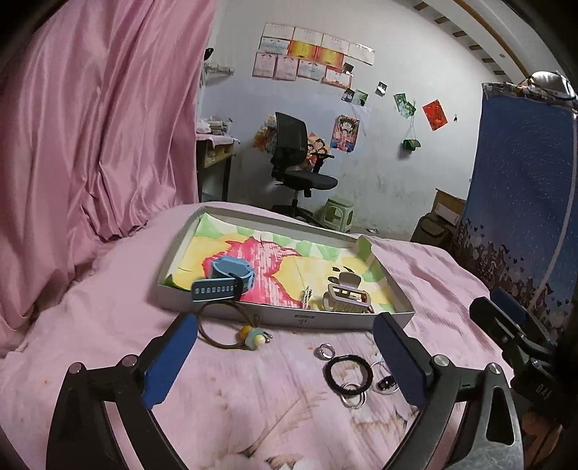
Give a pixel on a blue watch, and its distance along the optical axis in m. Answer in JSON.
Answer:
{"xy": [231, 276], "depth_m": 0.213}

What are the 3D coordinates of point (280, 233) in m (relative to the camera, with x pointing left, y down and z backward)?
(0.010, -0.038, -0.450)

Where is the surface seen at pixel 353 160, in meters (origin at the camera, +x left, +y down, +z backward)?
(-0.682, -0.909, -2.020)

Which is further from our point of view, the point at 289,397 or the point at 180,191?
the point at 180,191

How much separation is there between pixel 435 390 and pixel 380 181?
2427 millimetres

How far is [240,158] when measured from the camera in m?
1.923

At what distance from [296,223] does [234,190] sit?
1761 millimetres

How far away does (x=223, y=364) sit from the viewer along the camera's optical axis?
17.3 centimetres

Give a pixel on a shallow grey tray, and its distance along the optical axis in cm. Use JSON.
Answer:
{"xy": [282, 318], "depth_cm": 23.4}

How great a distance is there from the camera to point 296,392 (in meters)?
0.166

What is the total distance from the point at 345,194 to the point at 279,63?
1494mm

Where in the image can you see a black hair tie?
(347, 372)

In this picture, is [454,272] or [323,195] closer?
[454,272]

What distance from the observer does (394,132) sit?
1.879m

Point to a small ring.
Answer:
(324, 350)

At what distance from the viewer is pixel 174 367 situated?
3.06 inches

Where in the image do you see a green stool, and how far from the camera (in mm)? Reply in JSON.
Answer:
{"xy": [337, 216], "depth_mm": 2018}

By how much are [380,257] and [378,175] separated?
1.930 m

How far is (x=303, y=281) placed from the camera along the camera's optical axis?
33.4 centimetres

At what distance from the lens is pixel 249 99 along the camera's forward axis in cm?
166.9

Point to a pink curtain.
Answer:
(90, 144)

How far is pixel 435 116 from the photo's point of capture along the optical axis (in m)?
1.770

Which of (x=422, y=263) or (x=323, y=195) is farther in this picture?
(x=323, y=195)
